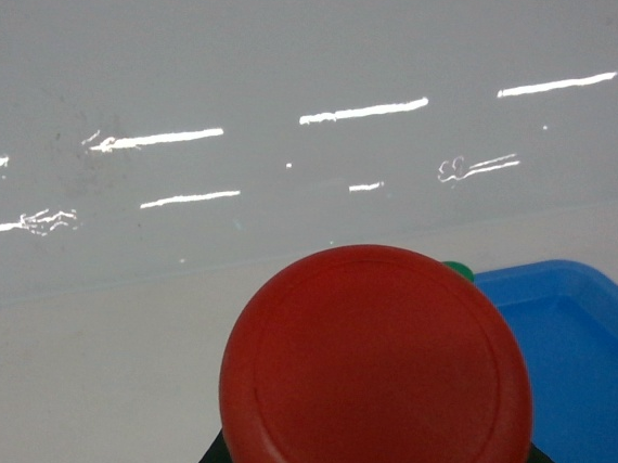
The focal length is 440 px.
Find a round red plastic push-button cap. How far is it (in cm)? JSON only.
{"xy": [375, 382], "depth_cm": 6.3}
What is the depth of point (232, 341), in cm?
6.8
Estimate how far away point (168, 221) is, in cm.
55.2
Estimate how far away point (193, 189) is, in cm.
55.0
